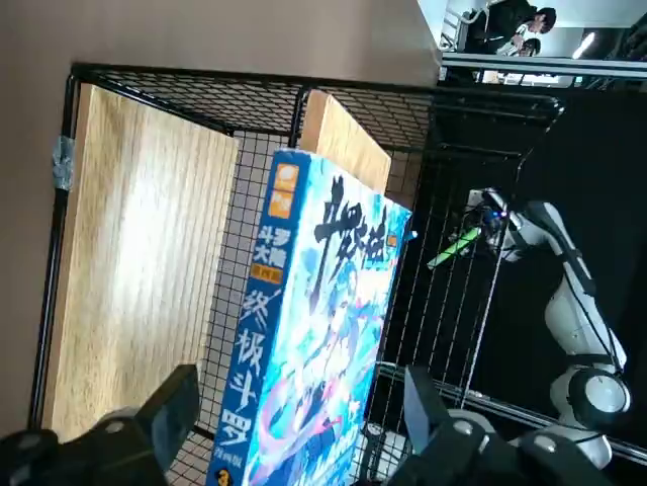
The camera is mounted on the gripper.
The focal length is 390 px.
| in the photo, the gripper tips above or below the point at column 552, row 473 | above |
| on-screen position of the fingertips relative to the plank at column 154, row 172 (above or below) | below |
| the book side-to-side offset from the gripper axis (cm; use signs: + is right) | 1.0 |
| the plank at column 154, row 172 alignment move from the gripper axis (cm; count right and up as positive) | (-11.3, 8.8) |
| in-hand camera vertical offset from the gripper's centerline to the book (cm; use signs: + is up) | 5.1 |
